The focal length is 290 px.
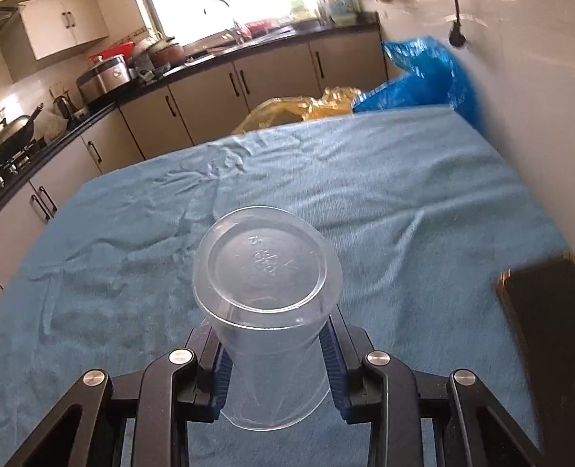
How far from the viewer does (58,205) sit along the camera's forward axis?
0.947 metres

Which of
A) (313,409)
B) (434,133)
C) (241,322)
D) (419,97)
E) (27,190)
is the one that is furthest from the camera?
(27,190)

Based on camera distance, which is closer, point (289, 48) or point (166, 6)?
point (289, 48)

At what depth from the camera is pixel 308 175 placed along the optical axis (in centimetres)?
30.8

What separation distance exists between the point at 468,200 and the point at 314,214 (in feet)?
0.464

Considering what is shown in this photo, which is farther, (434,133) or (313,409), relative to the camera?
(434,133)

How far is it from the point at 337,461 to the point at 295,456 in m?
0.022

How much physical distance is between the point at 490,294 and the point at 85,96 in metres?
1.907

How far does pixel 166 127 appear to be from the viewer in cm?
142.2

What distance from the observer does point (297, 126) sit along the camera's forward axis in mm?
415

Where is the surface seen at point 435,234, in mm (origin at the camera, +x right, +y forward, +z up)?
(115, 206, -2)

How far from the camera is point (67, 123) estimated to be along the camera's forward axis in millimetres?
1274

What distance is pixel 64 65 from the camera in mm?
1348

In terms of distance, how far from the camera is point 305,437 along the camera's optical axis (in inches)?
5.00

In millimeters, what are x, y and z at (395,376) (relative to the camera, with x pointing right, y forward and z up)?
(29, 68, -38)

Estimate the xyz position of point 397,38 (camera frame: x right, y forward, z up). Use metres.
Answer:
(0.413, 0.841, 0.705)

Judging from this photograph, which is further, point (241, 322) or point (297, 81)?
point (297, 81)

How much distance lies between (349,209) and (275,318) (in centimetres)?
19.7

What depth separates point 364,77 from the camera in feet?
3.902

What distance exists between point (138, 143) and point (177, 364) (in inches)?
68.40

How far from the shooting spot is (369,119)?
0.384 m

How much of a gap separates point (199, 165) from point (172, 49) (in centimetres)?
154.8

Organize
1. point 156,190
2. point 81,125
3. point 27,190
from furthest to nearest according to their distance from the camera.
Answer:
point 81,125 → point 27,190 → point 156,190
